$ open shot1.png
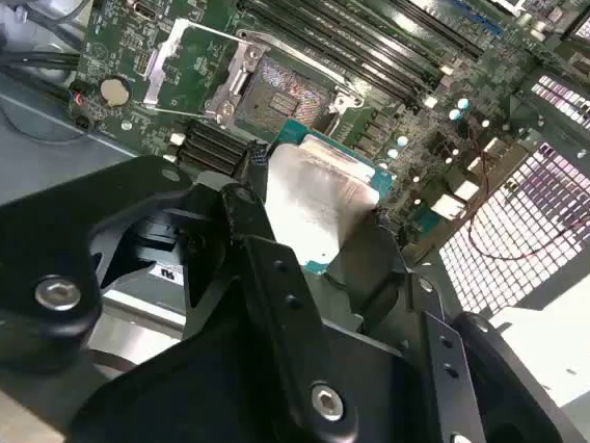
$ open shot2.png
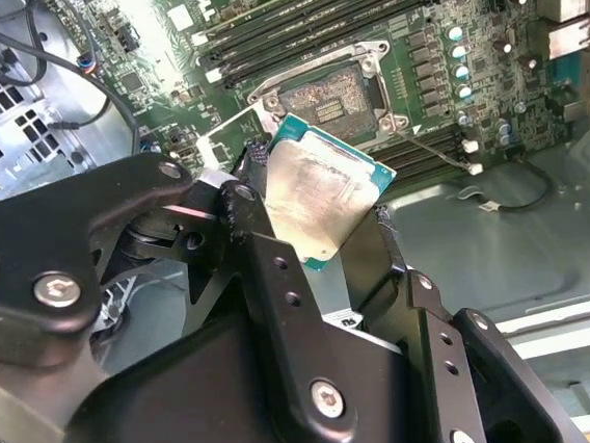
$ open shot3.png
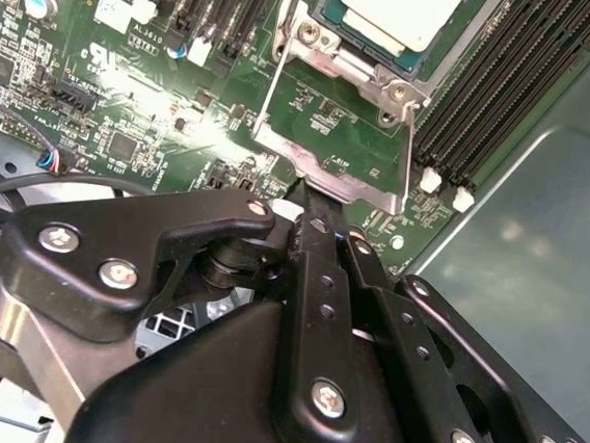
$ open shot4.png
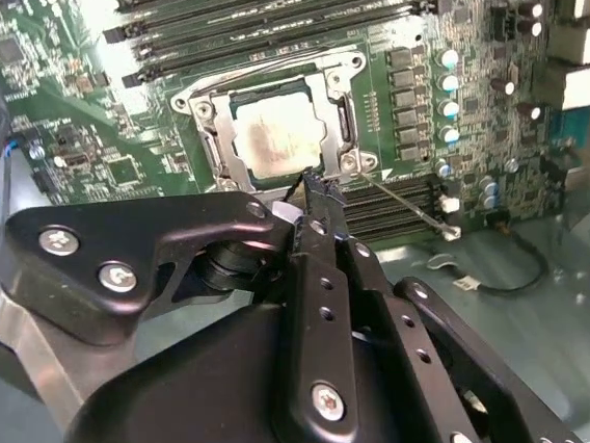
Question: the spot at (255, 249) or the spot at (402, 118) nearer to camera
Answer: the spot at (255, 249)

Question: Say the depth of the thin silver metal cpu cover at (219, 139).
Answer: 22.2 cm

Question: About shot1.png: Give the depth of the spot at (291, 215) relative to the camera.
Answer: 14.7 cm

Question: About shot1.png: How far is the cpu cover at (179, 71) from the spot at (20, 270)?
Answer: 26.4 cm

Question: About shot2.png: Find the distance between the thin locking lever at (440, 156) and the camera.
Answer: 31.7 cm

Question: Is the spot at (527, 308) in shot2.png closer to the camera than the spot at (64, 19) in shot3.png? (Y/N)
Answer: N

